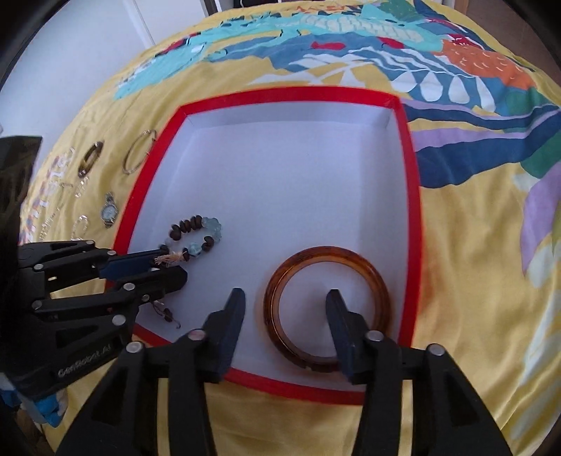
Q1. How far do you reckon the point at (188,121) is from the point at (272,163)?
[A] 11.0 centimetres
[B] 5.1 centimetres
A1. [A] 11.0 centimetres

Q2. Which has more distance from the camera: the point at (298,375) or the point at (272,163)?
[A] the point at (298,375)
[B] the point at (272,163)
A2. [B] the point at (272,163)

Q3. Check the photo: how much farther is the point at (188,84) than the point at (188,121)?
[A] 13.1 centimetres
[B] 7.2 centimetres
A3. [B] 7.2 centimetres

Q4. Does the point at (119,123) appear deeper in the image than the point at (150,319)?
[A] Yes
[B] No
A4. [A] Yes

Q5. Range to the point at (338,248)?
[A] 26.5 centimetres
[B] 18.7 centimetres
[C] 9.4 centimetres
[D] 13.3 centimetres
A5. [D] 13.3 centimetres

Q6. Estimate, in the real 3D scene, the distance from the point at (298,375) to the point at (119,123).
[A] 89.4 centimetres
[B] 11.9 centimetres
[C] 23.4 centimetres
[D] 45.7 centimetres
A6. [D] 45.7 centimetres

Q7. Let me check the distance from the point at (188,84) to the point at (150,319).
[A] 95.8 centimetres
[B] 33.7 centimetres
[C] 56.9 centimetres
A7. [B] 33.7 centimetres

